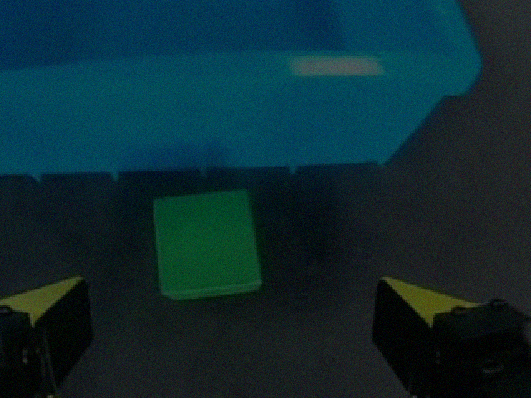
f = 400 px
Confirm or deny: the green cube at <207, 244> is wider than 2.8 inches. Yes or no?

no

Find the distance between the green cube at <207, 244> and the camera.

5 inches

